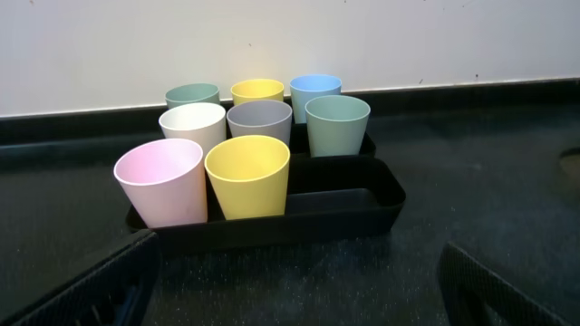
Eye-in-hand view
Spin the picture a full turn in its own plane. Which side of the mint cup at column 337, row 112 is the yellow cup at column 246, row 161 on then, left or right?
(A) left
(B) right
(A)

Turn the picture a full 360 degrees. Is the pink cup at column 158, row 171 now to the right or left of the mint cup at column 337, row 112?
(A) left
(B) right
(A)

To push the pink cup at column 158, row 171 off the farther of the photo's left and right edges, which side of it do I poke, right or left?
(A) left
(B) right
(A)

Using screen coordinates where y increases downward, is the dy needed to move a cursor from the mint cup at column 337, row 112 to the pink cup at column 158, row 171 negative or positive?
(A) positive
(B) negative
(A)

